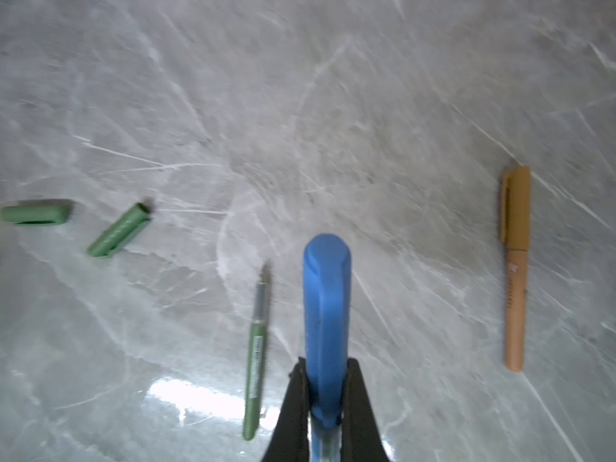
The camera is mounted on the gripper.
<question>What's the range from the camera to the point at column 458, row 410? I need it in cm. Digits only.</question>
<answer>18.6</answer>
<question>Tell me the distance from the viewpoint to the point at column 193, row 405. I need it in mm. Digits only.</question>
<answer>214</answer>
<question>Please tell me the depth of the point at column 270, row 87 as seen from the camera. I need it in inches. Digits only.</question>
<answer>9.0</answer>
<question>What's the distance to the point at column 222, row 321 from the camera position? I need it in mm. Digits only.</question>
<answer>216</answer>
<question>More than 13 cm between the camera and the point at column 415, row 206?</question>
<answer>Yep</answer>
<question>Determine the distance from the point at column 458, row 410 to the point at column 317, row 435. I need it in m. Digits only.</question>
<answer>0.158</answer>
